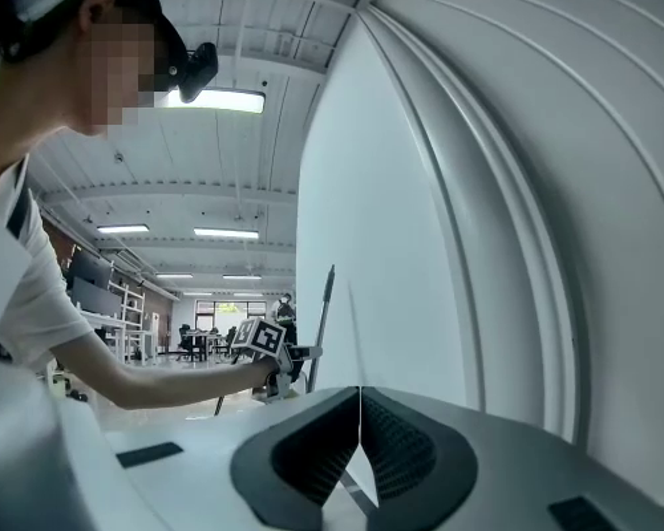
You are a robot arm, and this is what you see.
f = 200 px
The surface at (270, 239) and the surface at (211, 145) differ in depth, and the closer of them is the surface at (211, 145).
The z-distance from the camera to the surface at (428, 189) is 318 mm.
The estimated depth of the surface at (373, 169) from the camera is 517 mm.
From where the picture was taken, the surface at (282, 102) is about 2016 mm away.
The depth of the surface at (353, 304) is 584 mm.
